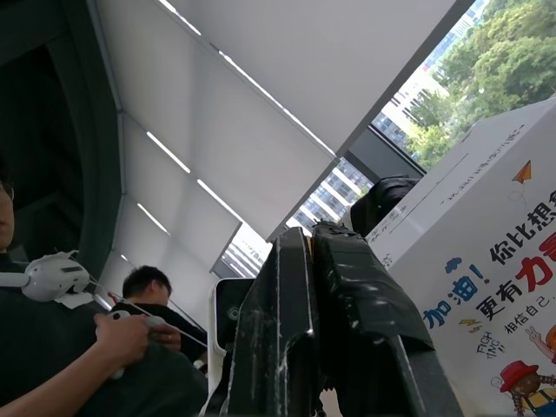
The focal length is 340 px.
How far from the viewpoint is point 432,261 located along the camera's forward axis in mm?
208

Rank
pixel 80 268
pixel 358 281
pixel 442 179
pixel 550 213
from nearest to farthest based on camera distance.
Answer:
pixel 358 281 → pixel 550 213 → pixel 442 179 → pixel 80 268

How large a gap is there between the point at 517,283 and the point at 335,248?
17.8 cm

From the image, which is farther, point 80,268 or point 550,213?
point 80,268

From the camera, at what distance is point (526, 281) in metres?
0.19

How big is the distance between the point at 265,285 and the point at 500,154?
19.2cm

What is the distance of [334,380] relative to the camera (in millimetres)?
65

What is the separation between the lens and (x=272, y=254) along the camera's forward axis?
7.8 centimetres

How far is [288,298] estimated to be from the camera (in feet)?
0.20

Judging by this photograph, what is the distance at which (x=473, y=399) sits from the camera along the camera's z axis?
0.21 meters

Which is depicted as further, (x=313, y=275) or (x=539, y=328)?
(x=539, y=328)

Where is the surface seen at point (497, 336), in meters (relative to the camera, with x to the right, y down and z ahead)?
(0.133, 0.076, 0.200)

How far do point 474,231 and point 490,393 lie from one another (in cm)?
9.9

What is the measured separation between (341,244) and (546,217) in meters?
0.17

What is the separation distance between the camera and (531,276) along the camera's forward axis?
19.2 centimetres

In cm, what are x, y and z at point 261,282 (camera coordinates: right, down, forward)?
(-0.2, 1.5, 7.0)

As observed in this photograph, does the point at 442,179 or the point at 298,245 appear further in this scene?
the point at 442,179

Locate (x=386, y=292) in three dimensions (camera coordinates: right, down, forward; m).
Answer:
(0.020, 0.015, 0.061)

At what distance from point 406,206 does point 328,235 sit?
0.785 feet

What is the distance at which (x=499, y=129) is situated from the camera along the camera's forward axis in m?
0.23

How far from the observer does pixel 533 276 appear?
19.1cm

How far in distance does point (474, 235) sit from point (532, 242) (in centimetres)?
2.9

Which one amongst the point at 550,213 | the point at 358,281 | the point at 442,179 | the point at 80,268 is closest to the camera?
the point at 358,281
